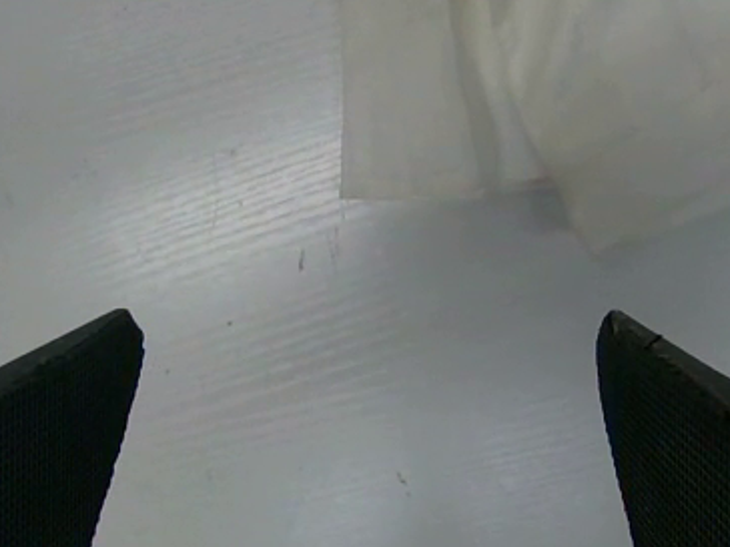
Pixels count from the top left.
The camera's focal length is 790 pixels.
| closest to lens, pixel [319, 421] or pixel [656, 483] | pixel [656, 483] |
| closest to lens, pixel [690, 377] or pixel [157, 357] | pixel [690, 377] |
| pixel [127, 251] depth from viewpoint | 13.4 inches |
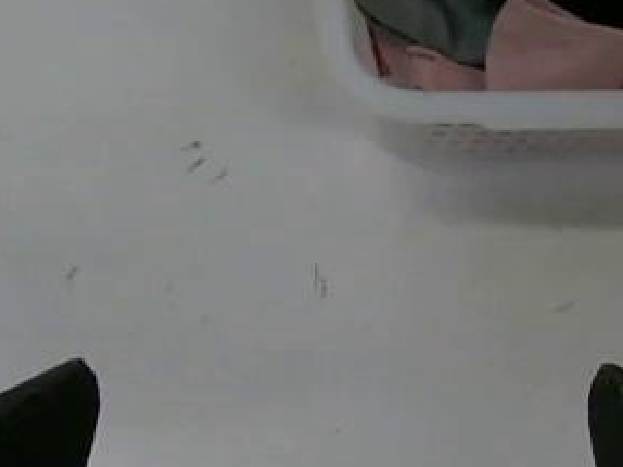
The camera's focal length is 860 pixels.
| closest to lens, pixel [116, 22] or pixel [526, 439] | pixel [526, 439] |
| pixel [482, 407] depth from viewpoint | 15.3 inches |
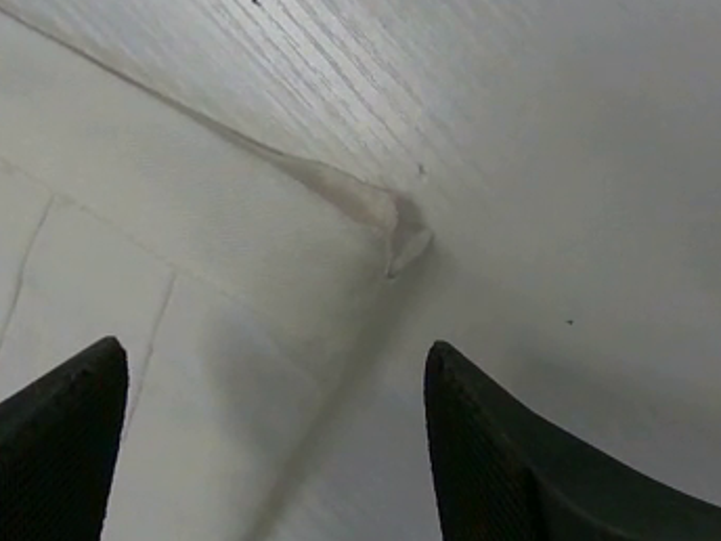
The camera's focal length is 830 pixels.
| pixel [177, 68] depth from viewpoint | 7.2 inches |
